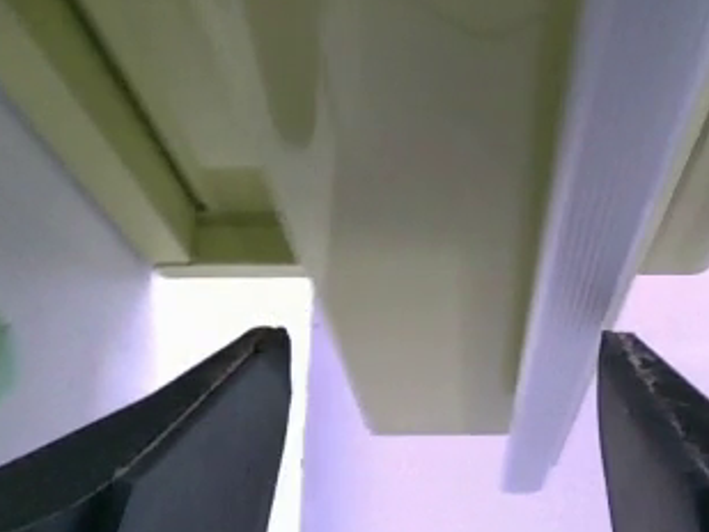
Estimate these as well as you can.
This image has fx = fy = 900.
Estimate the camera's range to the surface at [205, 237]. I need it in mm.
About 329 millimetres.
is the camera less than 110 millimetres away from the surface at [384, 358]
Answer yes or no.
No.
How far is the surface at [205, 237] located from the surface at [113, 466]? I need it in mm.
About 241 millimetres.
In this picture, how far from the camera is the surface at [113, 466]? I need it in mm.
91 millimetres.
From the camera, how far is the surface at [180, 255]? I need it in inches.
Close to 12.7 inches.
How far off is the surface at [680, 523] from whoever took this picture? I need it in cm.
The camera is 8.3 centimetres from the surface at [680, 523].
